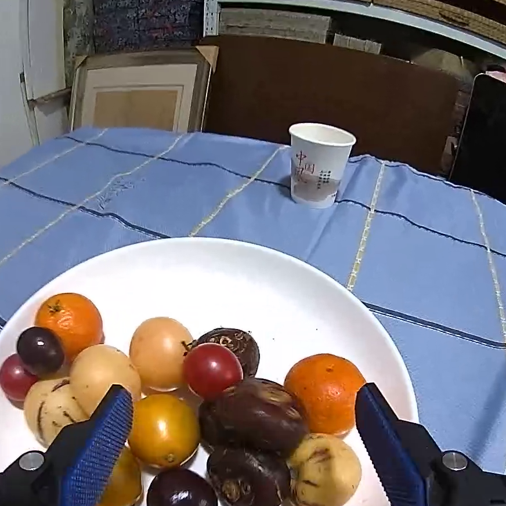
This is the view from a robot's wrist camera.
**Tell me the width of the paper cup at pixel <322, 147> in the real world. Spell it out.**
six centimetres

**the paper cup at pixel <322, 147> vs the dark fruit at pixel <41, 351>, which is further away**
the paper cup

